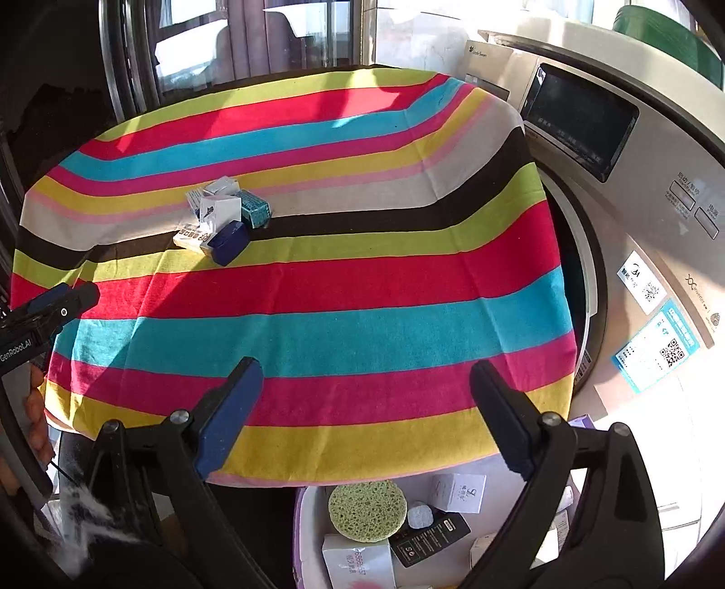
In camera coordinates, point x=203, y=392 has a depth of 0.196 m.
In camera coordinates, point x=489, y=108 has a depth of 0.278 m.
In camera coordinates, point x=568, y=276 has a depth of 0.241 m.
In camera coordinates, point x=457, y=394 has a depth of 0.206 m.
